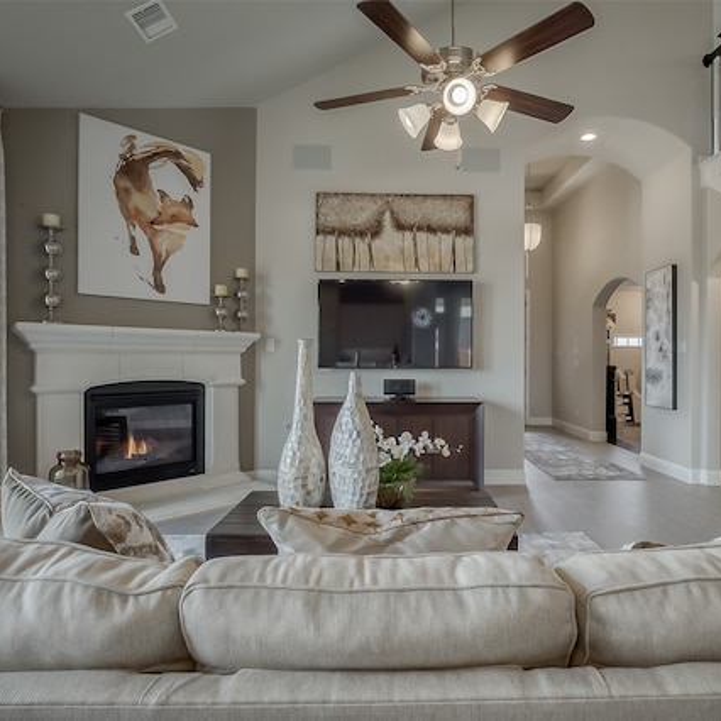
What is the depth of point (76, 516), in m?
1.109
